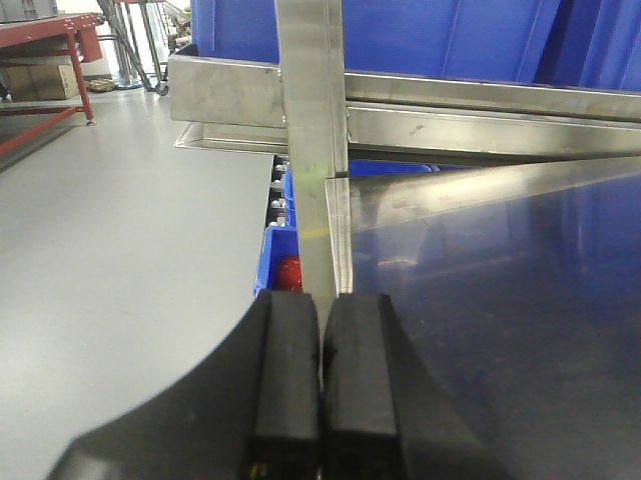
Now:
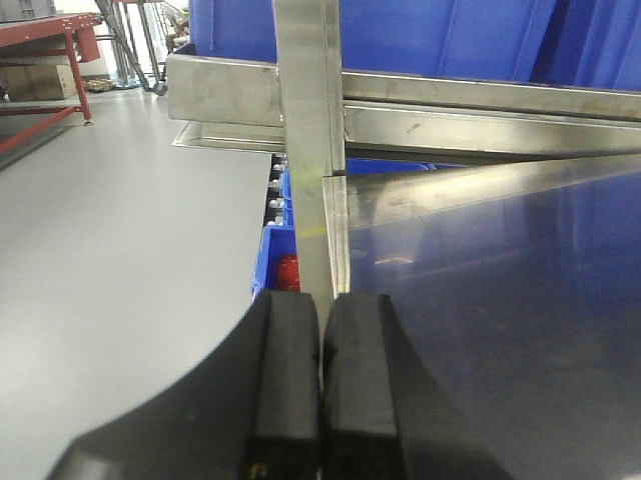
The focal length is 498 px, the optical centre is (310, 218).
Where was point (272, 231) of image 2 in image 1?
[274, 232]
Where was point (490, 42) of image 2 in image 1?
[494, 43]
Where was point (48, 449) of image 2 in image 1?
[49, 450]
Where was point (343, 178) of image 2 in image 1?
[345, 180]
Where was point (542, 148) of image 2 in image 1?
[547, 149]
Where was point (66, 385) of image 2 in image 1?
[67, 386]
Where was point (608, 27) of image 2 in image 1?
[613, 28]
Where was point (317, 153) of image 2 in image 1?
[320, 154]
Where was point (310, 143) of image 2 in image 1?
[313, 144]
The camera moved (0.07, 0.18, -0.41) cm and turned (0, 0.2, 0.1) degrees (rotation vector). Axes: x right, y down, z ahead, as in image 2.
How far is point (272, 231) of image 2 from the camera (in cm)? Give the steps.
Same point in image 1: (274, 232)
Lens distortion: small
Corrected for the turn = (274, 232) rotated by (0, -0.2, -0.1) degrees = (272, 232)
Shift in y = 232 - 231 = 1 px, too small to triangulate
Depth ~ 97.4 cm
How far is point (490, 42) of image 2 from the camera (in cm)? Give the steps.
Same point in image 1: (494, 43)
Lens distortion: small
Corrected for the turn = (494, 43) rotated by (0, -0.2, -0.1) degrees = (492, 43)
Shift in x = 492 - 490 = 2 px, too small to triangulate
Depth ~ 62.9 cm
